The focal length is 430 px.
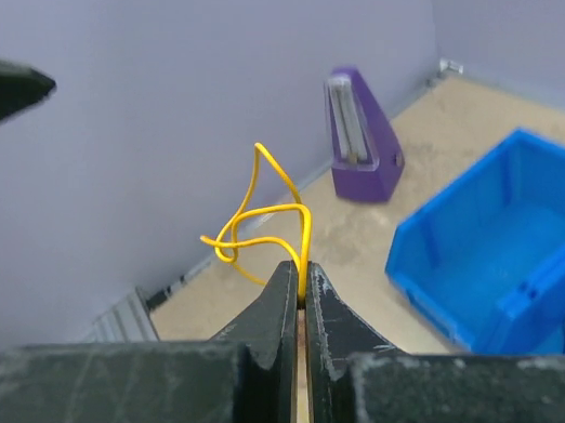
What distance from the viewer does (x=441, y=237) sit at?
1.716ft

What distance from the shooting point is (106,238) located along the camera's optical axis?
2.240ft

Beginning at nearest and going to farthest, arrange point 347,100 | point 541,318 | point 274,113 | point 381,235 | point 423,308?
point 541,318, point 423,308, point 347,100, point 381,235, point 274,113

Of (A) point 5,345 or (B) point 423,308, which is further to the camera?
(A) point 5,345

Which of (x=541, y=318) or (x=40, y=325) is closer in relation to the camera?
(x=541, y=318)

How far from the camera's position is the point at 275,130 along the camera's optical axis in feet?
2.447

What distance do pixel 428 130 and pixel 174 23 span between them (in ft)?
1.440

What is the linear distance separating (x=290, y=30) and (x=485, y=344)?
20.76 inches

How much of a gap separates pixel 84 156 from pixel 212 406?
0.642 meters

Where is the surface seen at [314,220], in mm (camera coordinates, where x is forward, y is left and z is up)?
(700, -53, -14)

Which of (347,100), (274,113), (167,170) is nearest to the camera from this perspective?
(347,100)

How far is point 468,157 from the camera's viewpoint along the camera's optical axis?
65.6 centimetres

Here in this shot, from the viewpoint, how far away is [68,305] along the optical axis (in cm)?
70.7

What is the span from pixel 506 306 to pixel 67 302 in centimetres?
64.5

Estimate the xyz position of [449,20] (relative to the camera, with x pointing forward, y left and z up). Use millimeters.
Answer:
(772, -309, 354)

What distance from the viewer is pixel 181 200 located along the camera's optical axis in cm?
71.8

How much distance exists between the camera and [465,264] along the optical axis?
1.770 ft

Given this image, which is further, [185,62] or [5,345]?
[5,345]

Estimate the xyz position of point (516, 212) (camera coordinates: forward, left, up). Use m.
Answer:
(0.555, -0.316, -0.001)

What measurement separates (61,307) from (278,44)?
21.55 inches

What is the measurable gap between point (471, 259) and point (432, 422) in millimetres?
565

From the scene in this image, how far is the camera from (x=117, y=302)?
29.61 inches

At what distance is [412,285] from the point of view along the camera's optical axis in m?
0.494
